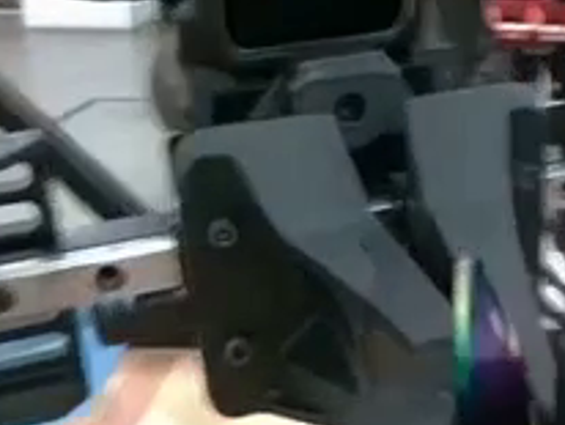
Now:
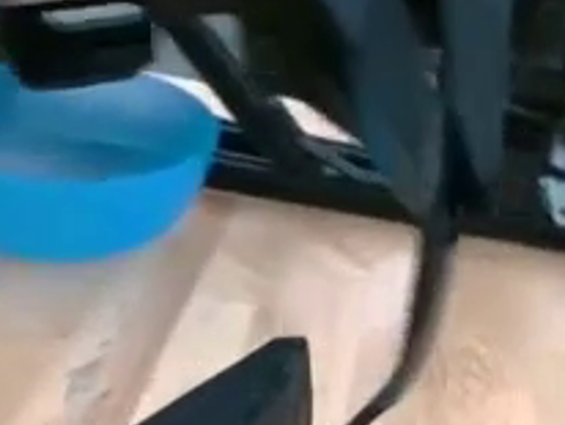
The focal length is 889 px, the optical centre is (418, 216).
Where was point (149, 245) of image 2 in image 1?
[76, 417]
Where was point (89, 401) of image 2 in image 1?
out of view
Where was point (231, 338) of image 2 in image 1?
out of view
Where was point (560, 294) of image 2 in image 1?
hidden
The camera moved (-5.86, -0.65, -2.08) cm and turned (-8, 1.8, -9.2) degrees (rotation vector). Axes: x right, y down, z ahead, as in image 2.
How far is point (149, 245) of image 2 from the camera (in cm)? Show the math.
Match in image 1: (76, 417)
Lens distortion: small
With the camera's turn undone = (76, 417) rotated by (8, -1.8, 9.2) degrees = (32, 233)
Parallax in x = 32 − 149 = -117 px
Pixels from centre = 32 − 418 = -386 px
Depth = (focal length × move right − pixels from centre × move ahead) ÷ parallax = (889 × (-5.86) − (-386) × (-2.08)) ÷ (-117) = (-5209.54 − 802.88) ÷ (-117) = -6012.42 ÷ (-117) = 51.4 cm
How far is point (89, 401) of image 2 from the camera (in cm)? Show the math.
Match in image 1: out of view, so can't triangulate
Depth ≈ 39.5 cm
